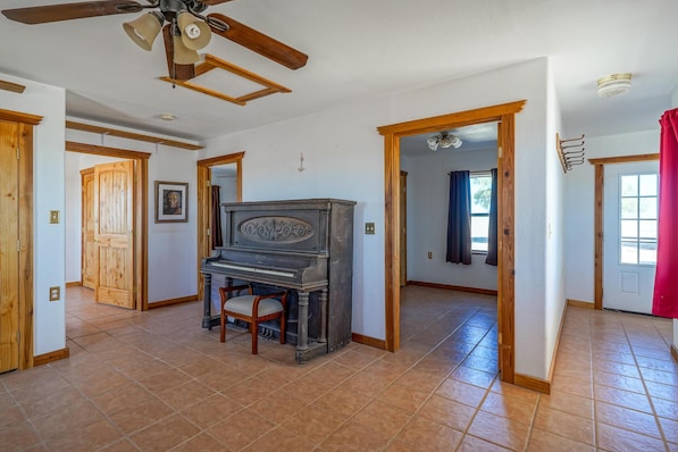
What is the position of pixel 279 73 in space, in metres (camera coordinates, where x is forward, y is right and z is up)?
(2.71, -0.46, 1.18)

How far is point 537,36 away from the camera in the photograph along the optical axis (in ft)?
7.21

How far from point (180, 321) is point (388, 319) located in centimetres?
245

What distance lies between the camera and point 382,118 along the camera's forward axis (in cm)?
326

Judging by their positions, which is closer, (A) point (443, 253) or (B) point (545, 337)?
(B) point (545, 337)

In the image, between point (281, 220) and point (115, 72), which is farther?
point (281, 220)

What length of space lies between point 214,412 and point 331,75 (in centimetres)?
253

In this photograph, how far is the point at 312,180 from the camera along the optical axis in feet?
12.3

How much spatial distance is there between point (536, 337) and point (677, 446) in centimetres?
82

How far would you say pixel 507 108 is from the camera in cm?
260

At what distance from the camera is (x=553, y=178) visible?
9.41 ft

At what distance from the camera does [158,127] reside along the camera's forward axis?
14.6ft

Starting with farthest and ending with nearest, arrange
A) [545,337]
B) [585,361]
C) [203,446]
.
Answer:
[585,361] > [545,337] > [203,446]

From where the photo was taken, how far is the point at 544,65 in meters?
2.48

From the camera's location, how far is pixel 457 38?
2.21 m

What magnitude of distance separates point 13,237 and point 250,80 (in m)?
2.26

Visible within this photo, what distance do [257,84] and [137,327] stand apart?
290 centimetres

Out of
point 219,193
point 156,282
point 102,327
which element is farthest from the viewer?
point 219,193

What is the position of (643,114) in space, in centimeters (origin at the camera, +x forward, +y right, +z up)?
(383, 327, 121)

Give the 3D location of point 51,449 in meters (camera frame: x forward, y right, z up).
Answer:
(1.83, -1.50, -1.16)

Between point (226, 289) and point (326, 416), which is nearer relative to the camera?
point (326, 416)

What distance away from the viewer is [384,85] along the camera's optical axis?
302 centimetres

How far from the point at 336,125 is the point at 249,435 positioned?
2.75 m
